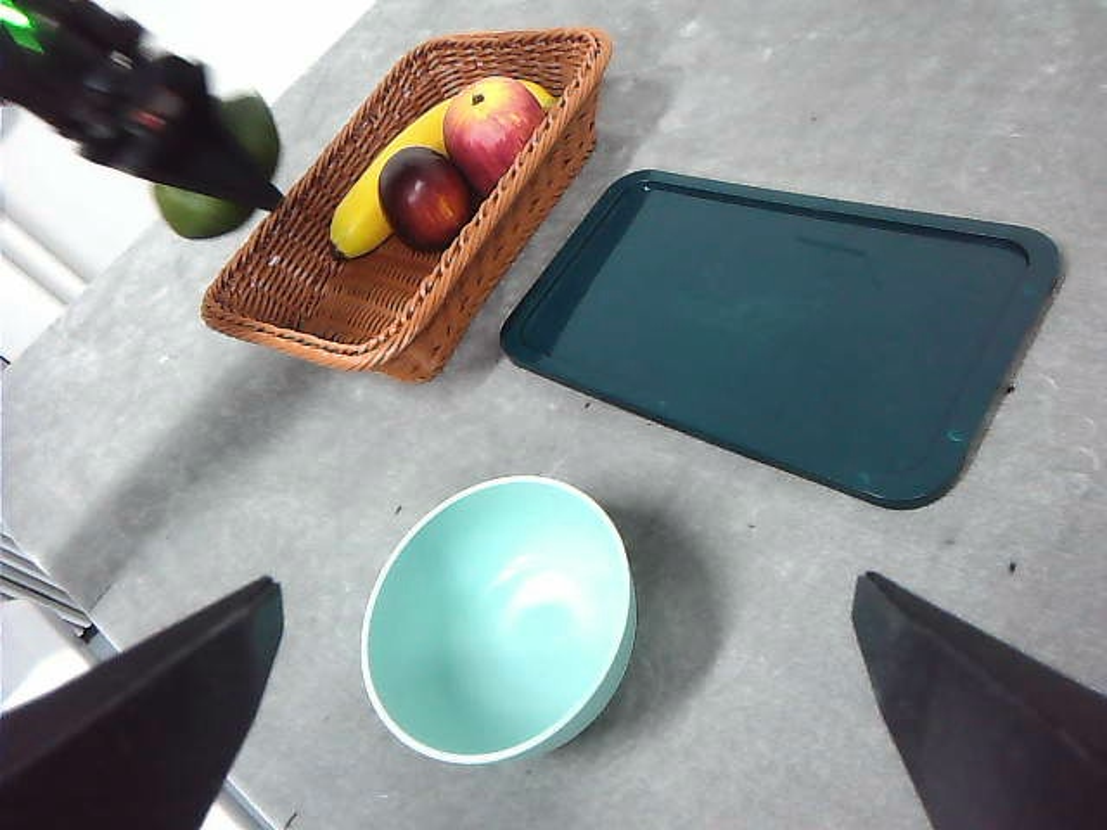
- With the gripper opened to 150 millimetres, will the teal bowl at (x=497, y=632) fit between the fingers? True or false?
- True.
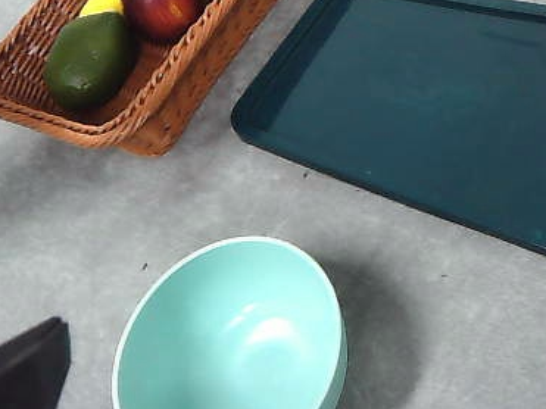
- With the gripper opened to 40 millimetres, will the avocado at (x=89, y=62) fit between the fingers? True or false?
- False.
